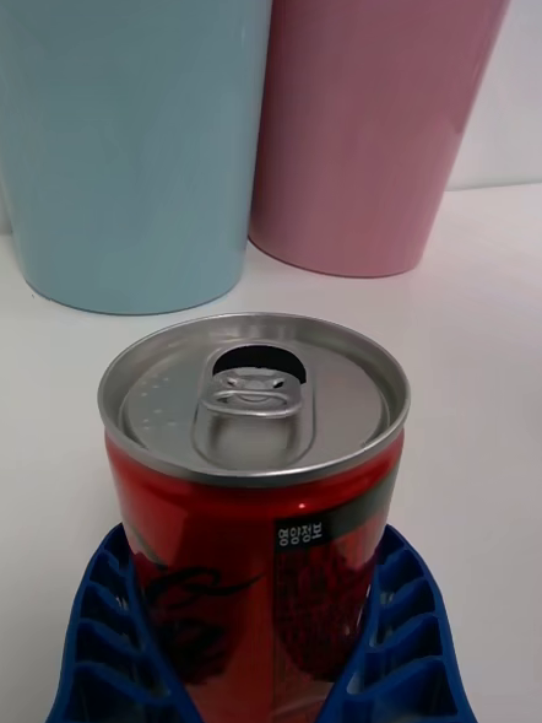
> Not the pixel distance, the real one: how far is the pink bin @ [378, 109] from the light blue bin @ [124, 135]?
15.7 cm
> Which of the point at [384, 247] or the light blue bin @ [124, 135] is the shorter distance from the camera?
the light blue bin @ [124, 135]
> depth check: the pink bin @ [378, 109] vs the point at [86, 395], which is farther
the pink bin @ [378, 109]
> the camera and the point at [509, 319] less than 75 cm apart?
yes
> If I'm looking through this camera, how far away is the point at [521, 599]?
16.6 cm
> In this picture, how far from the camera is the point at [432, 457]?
22.1 cm
